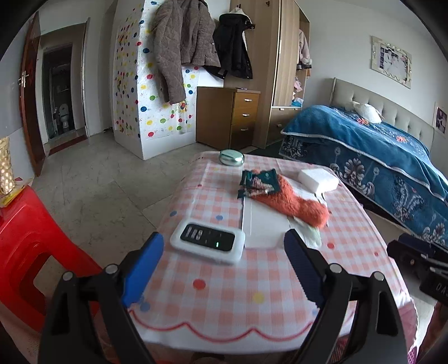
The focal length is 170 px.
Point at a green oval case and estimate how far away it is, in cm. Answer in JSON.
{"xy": [231, 157], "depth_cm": 43.4}
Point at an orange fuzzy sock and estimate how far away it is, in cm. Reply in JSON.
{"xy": [293, 201], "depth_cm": 29.3}
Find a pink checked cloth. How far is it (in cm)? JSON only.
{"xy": [224, 279], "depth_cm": 18.9}
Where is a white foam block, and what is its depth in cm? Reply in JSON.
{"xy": [318, 179], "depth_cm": 35.7}
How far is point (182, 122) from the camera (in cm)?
149.8
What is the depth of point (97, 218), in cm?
78.4
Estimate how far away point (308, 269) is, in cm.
7.5
